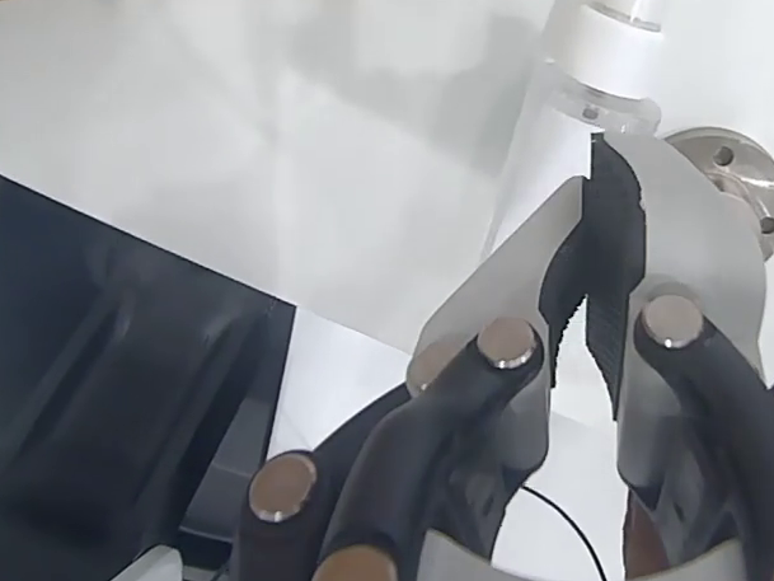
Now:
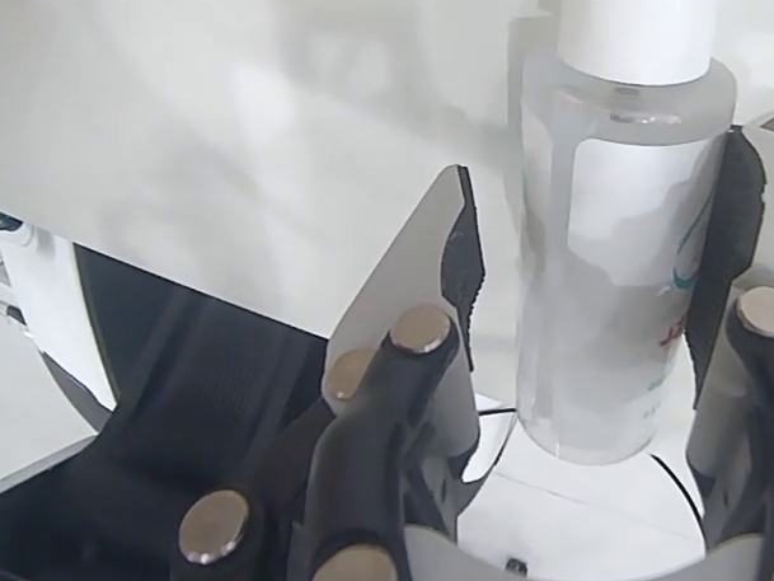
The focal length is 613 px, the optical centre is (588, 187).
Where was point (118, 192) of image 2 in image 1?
[150, 171]
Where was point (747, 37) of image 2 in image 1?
[652, 81]
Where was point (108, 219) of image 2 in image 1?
[133, 195]
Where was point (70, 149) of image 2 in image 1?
[116, 132]
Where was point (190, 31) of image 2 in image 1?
[253, 46]
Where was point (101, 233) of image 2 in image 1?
[121, 207]
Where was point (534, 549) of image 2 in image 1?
out of view
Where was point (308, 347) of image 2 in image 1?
[211, 395]
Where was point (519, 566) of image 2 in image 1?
out of view
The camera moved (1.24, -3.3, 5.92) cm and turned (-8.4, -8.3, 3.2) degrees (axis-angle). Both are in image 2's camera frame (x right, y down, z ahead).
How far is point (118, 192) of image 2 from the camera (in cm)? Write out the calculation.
In image 1: (150, 171)
Lens distortion: small
Without the rotation = (150, 171) rotated by (8.4, 8.3, -3.2) degrees = (266, 106)
Shift in x = 266 - 118 = 148 px
Pixels from centre = 266 - 588 = -322 px
Depth = (focal length * move right - pixels from centre * move ahead) / shift = (613 * 1.24 - (-322) * 5.92) / 148 = (760.12 - (-1906.24)) / 148 = 2666.36 / 148 = 18.0 cm
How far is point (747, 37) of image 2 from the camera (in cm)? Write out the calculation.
In image 1: (652, 81)
Lens distortion: small
Without the rotation = (652, 81) rotated by (8.4, 8.3, -3.2) degrees = (739, -25)
Shift in y = -25 - 37 = -62 px
Pixels from centre = -25 - 187 = -212 px
Depth = (focal length * move down - pixels from centre * move ahead) / shift = (613 * (-3.3) - (-212) * 5.92) / (-62) = (-2022.9 - (-1255.04)) / (-62) = -767.86 / (-62) = 12.4 cm
